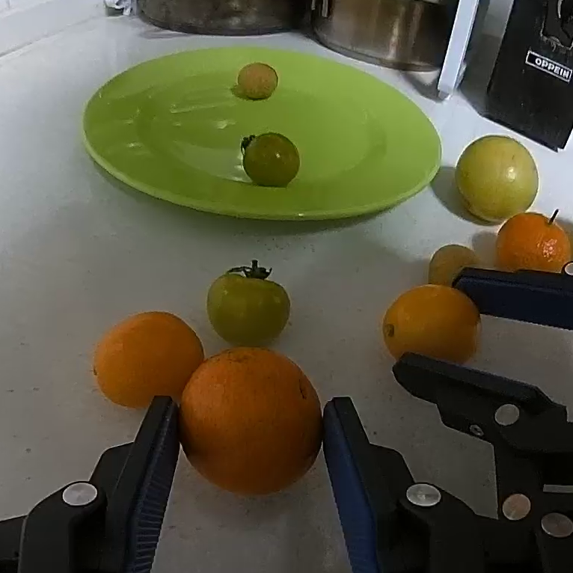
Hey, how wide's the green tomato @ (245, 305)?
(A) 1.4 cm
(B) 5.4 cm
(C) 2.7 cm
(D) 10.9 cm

C

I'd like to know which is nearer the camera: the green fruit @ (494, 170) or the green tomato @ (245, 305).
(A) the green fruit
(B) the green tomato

B

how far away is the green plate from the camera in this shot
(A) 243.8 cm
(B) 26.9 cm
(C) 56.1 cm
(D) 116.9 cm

B

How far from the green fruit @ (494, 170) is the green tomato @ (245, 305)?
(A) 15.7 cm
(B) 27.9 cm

A

